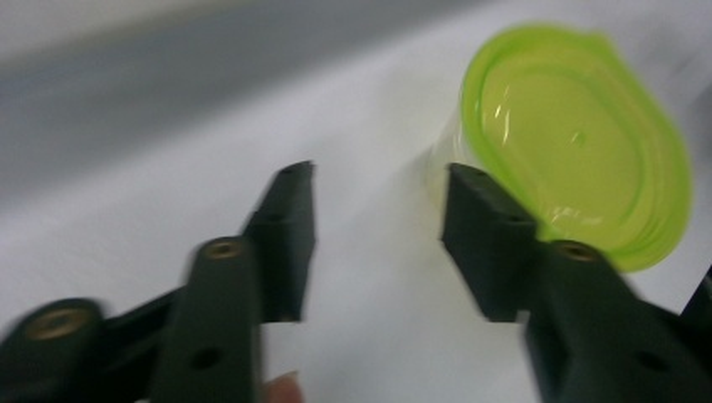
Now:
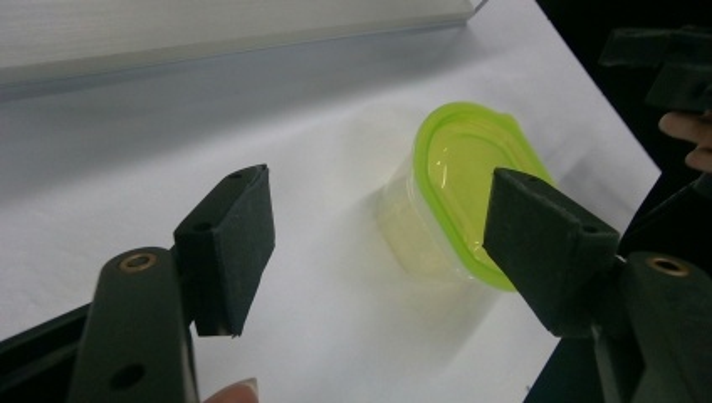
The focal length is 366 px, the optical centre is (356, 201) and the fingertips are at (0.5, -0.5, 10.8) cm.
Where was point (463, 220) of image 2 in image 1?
[535, 180]
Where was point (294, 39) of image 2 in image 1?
out of view
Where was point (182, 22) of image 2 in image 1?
out of view
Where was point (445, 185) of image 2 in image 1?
[508, 138]
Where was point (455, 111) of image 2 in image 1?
[519, 37]
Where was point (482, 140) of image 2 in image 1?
[558, 72]
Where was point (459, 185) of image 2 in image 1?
[526, 138]
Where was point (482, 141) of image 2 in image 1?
[558, 75]
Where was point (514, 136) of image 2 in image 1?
[606, 62]
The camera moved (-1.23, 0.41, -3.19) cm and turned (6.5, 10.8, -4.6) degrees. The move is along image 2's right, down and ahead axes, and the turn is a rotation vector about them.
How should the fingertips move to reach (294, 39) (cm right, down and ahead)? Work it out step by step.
Same point in image 1: out of view, so can't triangulate
Depth ≈ 23.4 cm
Right of the camera = (x - centre x) × depth / focal length = (294 - 356) × 23.4 / 366 = -4.0 cm
Down from the camera = (y - centre y) × depth / focal length = (39 - 201) × 23.4 / 366 = -10.4 cm
From the fingertips = (right, down, depth) - fingertips = (-4.0, -10.4, 23.4) - (0.5, -0.5, 10.8) = (-4.5, -9.9, 12.6) cm
Between the fingers? no
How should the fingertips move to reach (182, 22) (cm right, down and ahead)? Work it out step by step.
Same point in image 1: out of view, so can't triangulate
Depth ≈ 18.9 cm
Right of the camera ≈ -9.1 cm
Down from the camera ≈ -9.4 cm
From the fingertips = (right, down, depth) - fingertips = (-9.1, -9.4, 18.9) - (0.5, -0.5, 10.8) = (-9.6, -8.9, 8.1) cm
Between the fingers? no
